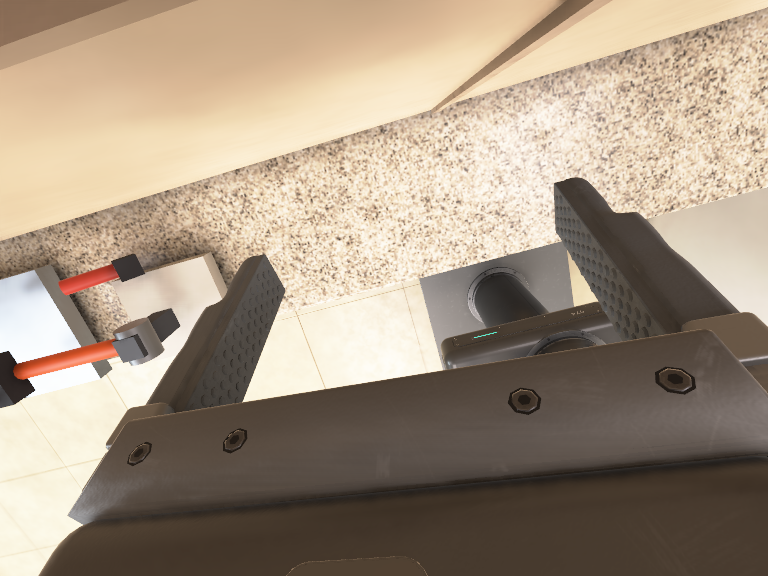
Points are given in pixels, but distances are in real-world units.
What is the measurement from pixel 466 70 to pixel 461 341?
61.3 cm

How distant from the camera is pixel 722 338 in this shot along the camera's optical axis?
0.071 meters

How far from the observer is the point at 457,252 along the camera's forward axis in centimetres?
57.0

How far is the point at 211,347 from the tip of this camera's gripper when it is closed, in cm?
7.8

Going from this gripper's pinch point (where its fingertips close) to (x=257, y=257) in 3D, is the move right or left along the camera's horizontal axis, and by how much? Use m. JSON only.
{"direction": "left", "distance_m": 0.059}

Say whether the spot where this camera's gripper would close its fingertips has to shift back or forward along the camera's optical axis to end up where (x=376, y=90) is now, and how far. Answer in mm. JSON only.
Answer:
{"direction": "forward", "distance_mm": 42}

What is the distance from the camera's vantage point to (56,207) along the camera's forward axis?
0.309 m

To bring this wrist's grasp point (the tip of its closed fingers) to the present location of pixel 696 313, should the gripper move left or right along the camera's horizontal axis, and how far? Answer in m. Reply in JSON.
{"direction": "right", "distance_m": 0.054}

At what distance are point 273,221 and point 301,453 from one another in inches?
20.72

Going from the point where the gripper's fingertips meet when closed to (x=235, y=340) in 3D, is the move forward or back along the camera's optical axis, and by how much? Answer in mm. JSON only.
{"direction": "back", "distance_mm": 25}

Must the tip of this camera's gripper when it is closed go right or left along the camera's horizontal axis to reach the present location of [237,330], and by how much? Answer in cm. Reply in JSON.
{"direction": "left", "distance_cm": 5.7}

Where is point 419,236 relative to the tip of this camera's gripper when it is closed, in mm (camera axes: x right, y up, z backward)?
(43, 56, -409)

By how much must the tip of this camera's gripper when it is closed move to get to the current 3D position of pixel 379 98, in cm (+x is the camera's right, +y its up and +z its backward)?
(-1.1, 9.3, -7.7)

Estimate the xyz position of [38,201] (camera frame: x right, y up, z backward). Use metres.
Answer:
(-0.208, 0.052, -0.236)

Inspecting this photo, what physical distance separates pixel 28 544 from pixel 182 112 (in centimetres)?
301.3

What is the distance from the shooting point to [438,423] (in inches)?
2.42

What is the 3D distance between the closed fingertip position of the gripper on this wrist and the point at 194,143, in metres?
0.119

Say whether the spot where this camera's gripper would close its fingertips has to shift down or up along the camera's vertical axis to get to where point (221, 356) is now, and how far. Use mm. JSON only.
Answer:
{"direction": "down", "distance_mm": 39}

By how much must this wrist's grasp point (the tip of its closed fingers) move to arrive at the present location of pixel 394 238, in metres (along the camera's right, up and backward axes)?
(0.007, 0.053, -0.410)

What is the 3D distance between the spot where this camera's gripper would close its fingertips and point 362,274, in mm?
431
